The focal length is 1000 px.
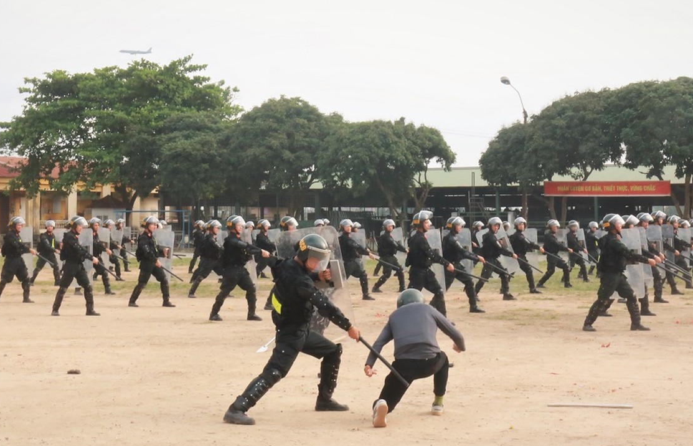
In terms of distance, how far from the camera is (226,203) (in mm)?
53012

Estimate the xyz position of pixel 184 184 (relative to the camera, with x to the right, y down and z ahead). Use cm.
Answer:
(-740, -178, 4589)

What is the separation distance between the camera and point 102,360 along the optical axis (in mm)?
11568

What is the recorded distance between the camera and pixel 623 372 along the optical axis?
34.1ft

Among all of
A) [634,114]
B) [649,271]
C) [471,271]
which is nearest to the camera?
[649,271]

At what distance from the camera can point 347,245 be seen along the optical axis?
20281mm

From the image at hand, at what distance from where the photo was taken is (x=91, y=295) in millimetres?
16930

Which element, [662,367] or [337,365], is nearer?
[337,365]

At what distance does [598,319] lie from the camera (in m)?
16.0

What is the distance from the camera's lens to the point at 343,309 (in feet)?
30.2

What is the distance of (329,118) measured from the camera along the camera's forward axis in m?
46.8

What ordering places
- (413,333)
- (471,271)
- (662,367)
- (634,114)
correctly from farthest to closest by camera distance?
1. (634,114)
2. (471,271)
3. (662,367)
4. (413,333)

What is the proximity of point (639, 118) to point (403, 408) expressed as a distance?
112 feet

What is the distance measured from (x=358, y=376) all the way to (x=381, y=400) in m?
2.64

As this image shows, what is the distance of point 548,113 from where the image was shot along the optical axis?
4311 cm

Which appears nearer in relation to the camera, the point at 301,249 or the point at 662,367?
the point at 301,249

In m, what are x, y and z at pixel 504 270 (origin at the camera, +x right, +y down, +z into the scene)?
(3.09, 0.93, 19.62)

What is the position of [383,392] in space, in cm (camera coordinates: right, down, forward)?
(29, 133, 791)

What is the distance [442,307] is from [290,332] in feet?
24.2

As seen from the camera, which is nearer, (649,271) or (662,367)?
(662,367)

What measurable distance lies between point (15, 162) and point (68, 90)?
44.2ft

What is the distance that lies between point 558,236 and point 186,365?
1974 centimetres

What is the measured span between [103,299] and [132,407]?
1268cm
